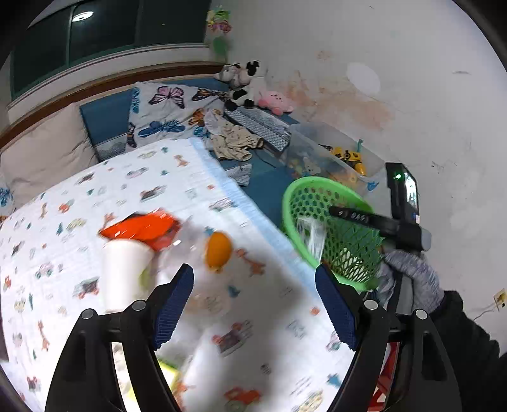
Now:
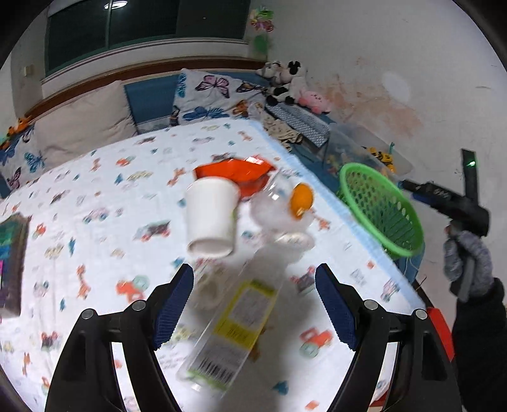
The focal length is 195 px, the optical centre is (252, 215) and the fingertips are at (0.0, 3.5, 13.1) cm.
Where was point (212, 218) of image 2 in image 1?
[118, 287]
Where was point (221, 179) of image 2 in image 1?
[127, 241]
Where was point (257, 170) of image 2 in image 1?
[162, 226]
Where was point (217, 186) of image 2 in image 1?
[123, 249]
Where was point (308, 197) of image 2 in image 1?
[224, 248]
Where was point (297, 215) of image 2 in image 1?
[211, 272]
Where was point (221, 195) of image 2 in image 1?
[127, 260]
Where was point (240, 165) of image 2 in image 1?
[144, 222]
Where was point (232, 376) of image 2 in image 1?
out of view
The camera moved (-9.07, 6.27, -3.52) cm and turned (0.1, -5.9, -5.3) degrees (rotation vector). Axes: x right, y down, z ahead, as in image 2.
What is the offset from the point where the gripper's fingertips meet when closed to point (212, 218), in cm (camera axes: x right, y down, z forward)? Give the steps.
Same point in image 1: (118, 287)
Lens distortion: too large to triangulate
Estimated depth: about 21.4 cm
Right of the camera = (x - centre x) * depth / focal length = (212 - 252) * 21.4 / 195 = -4.4 cm
Down from the camera = (y - centre y) * depth / focal length = (218 - 215) * 21.4 / 195 = 0.3 cm
From the fingertips = (right, down, depth) - fingertips = (-4.4, 0.3, 21.4) - (0.0, 3.5, 13.1) = (-4.4, -3.2, 8.3) cm
If I closed now, would that point be between the fingertips? no
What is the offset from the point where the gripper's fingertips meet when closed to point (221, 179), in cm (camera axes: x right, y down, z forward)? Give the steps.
Same point in image 1: (127, 241)
Lens distortion: too large to triangulate
Estimated depth: about 24.3 cm
Right of the camera: about -4.0 cm
Down from the camera: about -4.6 cm
From the fingertips = (right, down, depth) - fingertips = (-4.0, -4.6, 24.3) - (0.0, 3.5, 13.1) = (-4.0, -8.1, 11.2) cm
If I closed now, would that point be between the fingertips? no
